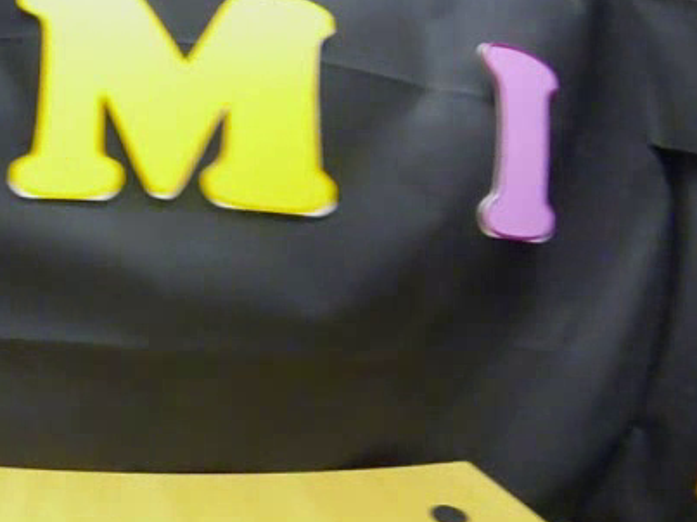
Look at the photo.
- Tell me the distance between the camera and pixel (282, 182). Give it in cm.
- 59.4 centimeters
- I want the one farther from the camera, pixel (414, 106) or pixel (89, 256).
- pixel (414, 106)
- How far away does pixel (185, 178) sit from the point where this was shot? Give it in cm.
- 54.5 centimeters
